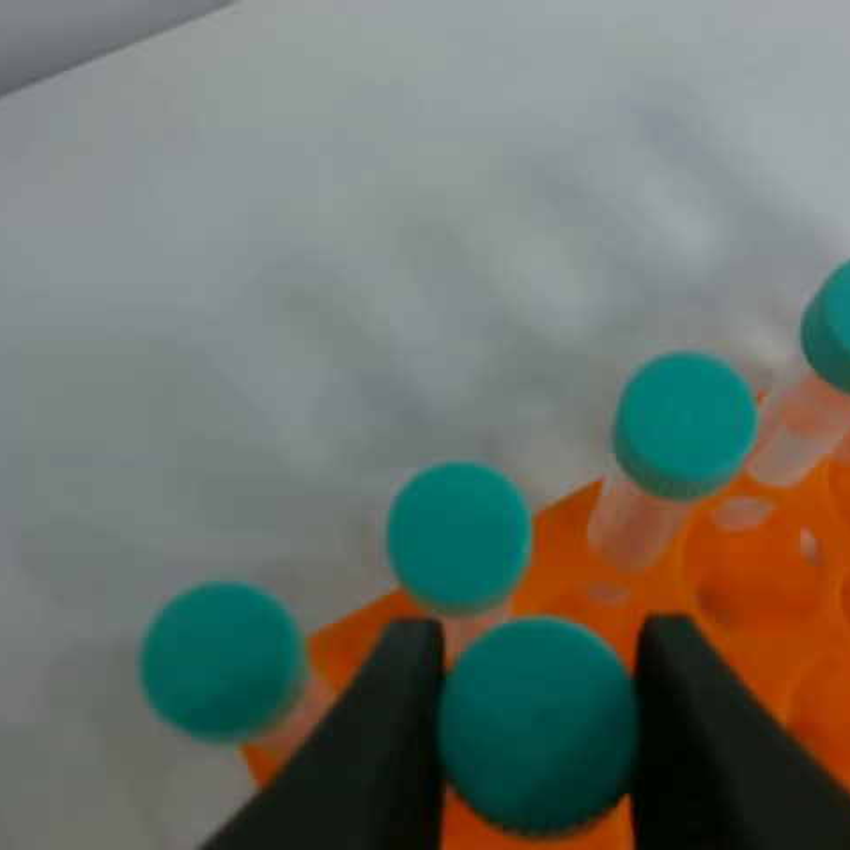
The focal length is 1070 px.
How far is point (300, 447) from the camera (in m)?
0.26
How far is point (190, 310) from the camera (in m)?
0.27
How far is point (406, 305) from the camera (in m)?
0.28
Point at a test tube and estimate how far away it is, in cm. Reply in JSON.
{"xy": [539, 728], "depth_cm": 10.8}
